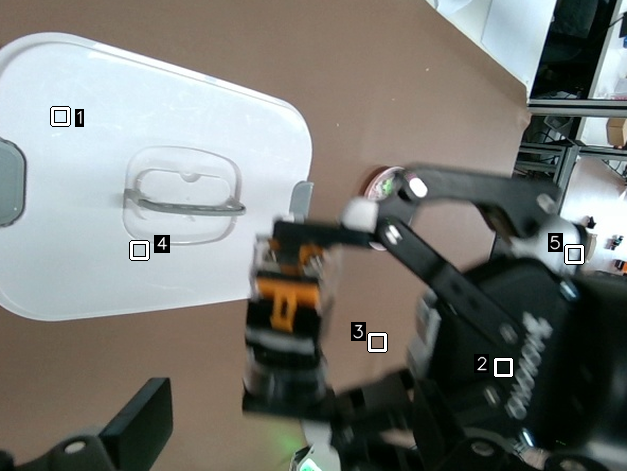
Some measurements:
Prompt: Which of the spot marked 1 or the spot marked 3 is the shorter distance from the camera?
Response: The spot marked 1

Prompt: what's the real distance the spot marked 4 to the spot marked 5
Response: 35.7 cm

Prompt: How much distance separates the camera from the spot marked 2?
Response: 16.0 cm

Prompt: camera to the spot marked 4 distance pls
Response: 39.4 cm

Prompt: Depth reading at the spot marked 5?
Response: 16.4 cm

